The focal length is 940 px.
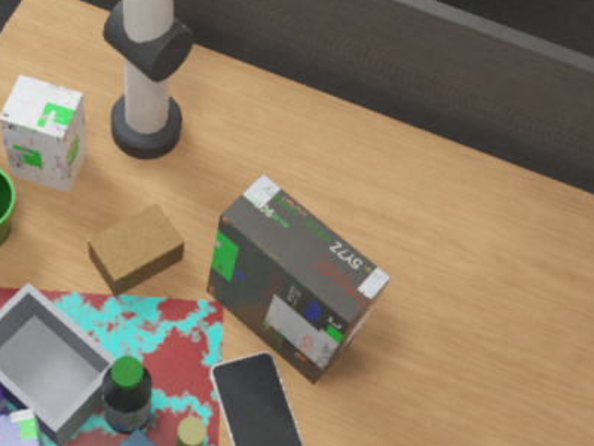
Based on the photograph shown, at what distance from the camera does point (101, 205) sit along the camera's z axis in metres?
1.107

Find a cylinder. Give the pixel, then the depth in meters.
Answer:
[190, 437], 0.938 meters

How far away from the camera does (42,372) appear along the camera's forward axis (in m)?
1.003

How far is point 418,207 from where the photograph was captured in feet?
3.851

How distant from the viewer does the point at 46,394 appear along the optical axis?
0.993 m

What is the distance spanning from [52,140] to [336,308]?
1.205ft

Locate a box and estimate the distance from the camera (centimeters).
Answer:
[43,133], 99.7 centimeters

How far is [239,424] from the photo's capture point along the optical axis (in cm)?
100.8

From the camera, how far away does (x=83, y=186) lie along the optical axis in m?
1.115

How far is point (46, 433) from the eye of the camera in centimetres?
95.8

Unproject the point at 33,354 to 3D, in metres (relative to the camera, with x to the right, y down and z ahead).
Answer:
(-0.288, 0.144, 1.010)

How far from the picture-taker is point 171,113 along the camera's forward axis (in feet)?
3.736

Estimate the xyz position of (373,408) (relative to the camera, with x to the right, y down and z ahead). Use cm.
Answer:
(8.3, 20.3, 104.9)
